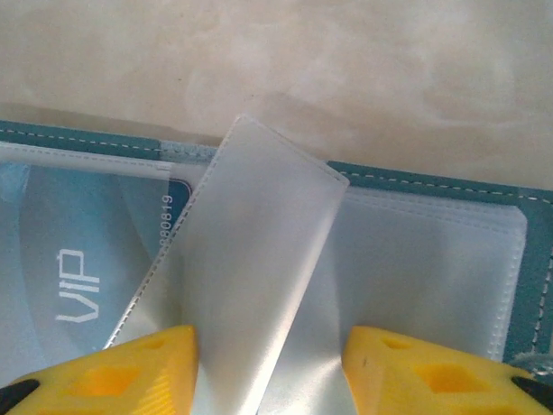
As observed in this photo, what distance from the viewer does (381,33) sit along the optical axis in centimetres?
8.7

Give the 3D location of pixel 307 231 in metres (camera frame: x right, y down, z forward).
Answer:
(0.008, 0.006, 0.088)

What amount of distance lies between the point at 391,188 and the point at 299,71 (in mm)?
38

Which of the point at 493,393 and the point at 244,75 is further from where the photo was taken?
the point at 244,75

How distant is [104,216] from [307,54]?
71mm

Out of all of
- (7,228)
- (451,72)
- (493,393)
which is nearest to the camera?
(493,393)

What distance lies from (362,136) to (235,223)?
0.128 ft

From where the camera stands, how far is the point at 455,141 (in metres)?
0.087

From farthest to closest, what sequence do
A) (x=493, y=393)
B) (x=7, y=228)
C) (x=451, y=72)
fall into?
(x=7, y=228)
(x=451, y=72)
(x=493, y=393)

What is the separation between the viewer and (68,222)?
103mm

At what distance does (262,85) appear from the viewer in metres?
0.093

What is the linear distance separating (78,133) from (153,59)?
30 millimetres

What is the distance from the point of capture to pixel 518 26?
0.082m

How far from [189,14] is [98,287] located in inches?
3.15

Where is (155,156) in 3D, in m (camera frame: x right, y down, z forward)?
(-0.033, -0.014, 0.098)

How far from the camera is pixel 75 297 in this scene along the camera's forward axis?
0.104 meters

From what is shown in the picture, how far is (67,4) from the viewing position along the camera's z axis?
99mm

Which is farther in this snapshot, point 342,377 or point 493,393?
point 342,377

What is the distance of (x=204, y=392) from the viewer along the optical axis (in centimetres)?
9.3

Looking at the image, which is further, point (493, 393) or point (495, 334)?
point (495, 334)

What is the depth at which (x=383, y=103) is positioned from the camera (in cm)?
8.8

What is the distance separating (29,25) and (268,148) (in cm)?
7.8

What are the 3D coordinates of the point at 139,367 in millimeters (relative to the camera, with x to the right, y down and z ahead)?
(-27, 31, 69)
